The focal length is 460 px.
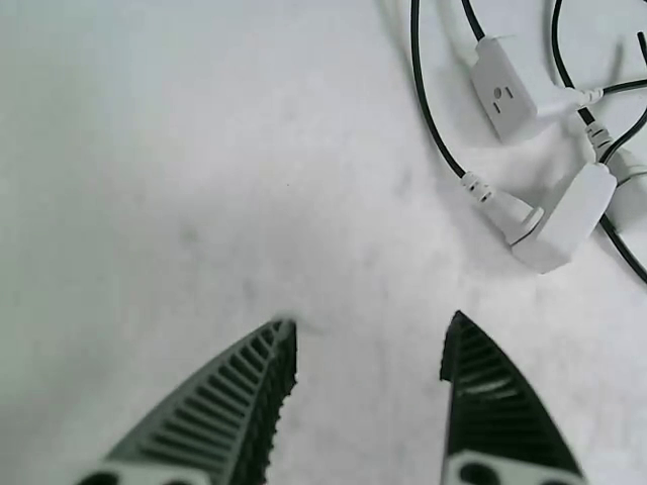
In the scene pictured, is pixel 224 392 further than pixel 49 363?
No

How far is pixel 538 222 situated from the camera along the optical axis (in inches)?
7.14

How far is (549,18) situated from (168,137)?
20.5 centimetres

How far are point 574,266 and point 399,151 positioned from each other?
0.309ft

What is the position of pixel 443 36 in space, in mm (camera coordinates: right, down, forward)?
(62, -97, 222)

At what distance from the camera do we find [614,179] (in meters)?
0.184

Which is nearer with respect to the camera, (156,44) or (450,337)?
(450,337)

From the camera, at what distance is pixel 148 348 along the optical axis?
0.535 feet

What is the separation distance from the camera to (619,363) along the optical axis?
20.1cm

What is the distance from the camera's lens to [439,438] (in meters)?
0.178

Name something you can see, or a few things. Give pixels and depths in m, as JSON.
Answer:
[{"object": "white outlet socket", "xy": [506, 95], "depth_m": 0.202}, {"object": "white connector block", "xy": [571, 211], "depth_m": 0.178}]

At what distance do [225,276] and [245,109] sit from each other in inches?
2.76

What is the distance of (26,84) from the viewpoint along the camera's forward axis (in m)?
0.174

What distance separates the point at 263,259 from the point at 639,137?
0.663ft

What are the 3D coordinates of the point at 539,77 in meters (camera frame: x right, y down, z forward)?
(0.096, -0.068, 0.197)

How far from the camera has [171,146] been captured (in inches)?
7.11

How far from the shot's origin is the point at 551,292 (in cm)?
20.1
